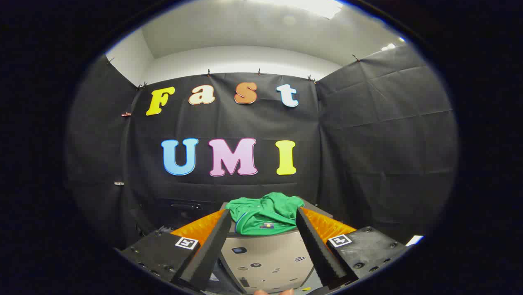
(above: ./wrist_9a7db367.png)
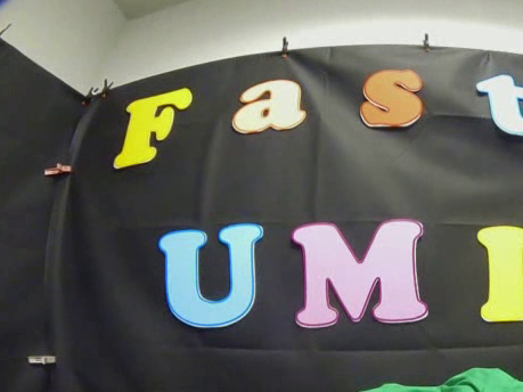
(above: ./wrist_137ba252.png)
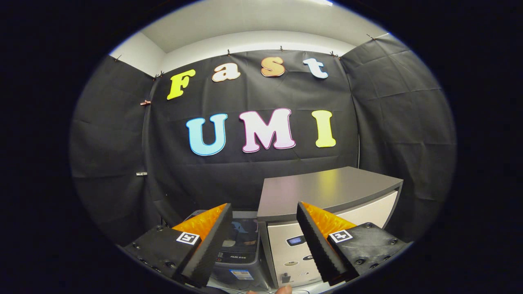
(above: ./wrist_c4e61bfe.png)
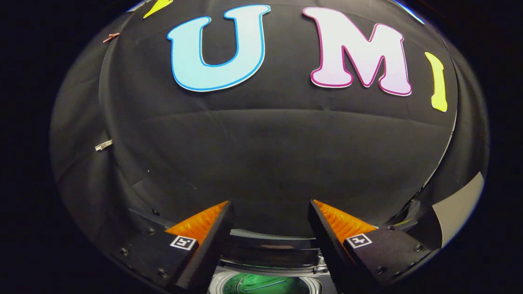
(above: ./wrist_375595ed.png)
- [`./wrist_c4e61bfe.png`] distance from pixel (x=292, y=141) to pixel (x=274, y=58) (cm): 88.9
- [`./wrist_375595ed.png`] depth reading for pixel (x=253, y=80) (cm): 35.6
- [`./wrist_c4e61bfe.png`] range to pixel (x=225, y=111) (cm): 88.7
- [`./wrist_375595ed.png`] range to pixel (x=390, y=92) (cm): 29.5
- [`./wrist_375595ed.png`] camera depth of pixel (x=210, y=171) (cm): 53.1
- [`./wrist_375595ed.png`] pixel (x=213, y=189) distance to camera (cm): 58.1
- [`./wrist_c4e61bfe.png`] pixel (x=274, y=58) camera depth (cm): 90.9
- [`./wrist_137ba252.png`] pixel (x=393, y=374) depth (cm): 80.7
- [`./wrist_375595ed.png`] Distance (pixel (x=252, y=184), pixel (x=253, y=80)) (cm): 39.0
